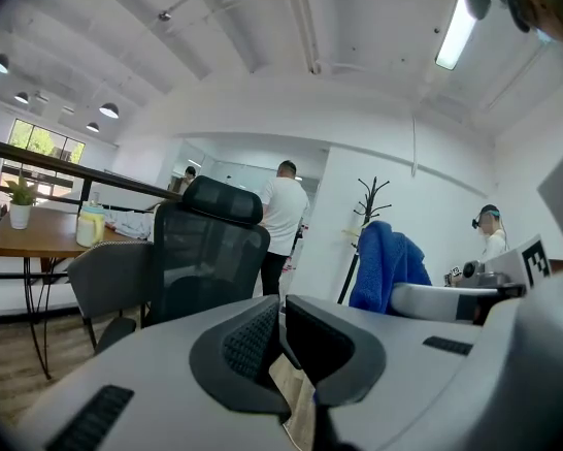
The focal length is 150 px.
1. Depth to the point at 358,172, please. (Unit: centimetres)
About 164 cm.
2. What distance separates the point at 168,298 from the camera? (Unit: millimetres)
560 mm or so.
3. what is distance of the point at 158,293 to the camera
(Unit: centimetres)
54 cm.
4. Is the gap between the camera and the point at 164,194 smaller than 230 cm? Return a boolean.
True
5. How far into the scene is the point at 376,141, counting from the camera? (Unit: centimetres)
Looks like 155 cm.
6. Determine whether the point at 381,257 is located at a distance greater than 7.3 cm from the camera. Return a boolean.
True
